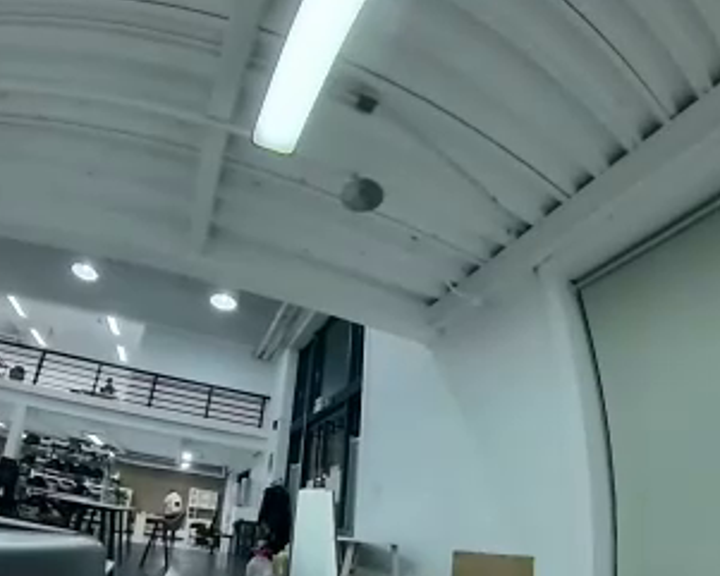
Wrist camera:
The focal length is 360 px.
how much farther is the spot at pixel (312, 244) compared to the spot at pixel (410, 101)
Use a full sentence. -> In this image, the spot at pixel (312, 244) is behind the spot at pixel (410, 101) by roughly 0.83 meters.
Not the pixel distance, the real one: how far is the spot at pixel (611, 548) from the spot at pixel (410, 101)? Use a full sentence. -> Between the spot at pixel (611, 548) and the spot at pixel (410, 101), the distance is 2.37 meters.
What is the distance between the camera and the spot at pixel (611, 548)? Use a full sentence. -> The spot at pixel (611, 548) sits 1.31 meters from the camera.
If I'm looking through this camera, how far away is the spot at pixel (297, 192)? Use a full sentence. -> In this image, the depth of the spot at pixel (297, 192) is roughly 2.22 meters.
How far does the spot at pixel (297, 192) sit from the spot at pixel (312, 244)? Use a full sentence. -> The spot at pixel (312, 244) and the spot at pixel (297, 192) sit about 0.47 meters from each other.
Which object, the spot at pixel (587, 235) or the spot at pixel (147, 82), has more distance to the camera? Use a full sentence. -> Between the spot at pixel (147, 82) and the spot at pixel (587, 235), the one that lies farther from the camera is the spot at pixel (587, 235).
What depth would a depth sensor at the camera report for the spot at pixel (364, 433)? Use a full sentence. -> The distance between the lens and the spot at pixel (364, 433) is 3.54 meters.
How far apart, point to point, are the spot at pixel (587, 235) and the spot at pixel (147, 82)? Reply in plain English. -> Straight-line distance, the spot at pixel (587, 235) to the spot at pixel (147, 82): 2.45 meters.
